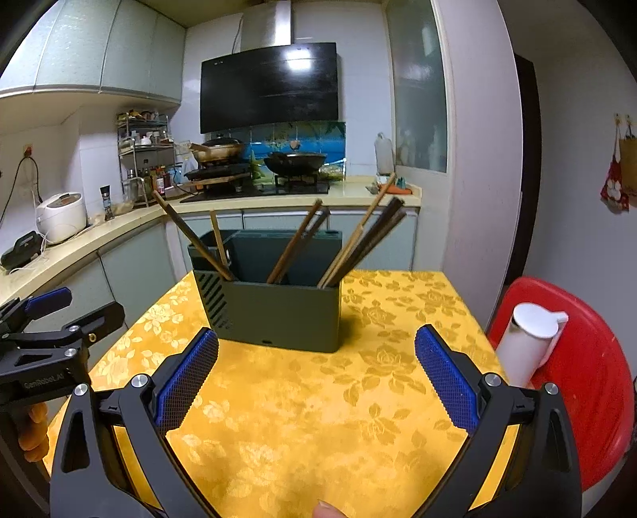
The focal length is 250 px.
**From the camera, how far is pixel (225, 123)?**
About 122.8 cm.

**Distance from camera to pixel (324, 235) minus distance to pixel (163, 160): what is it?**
About -102.1 cm.

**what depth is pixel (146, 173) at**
About 111.9 cm.

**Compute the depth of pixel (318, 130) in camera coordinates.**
About 135.3 cm.

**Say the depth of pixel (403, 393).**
About 26.7 cm.

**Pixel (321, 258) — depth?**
About 32.9 cm.

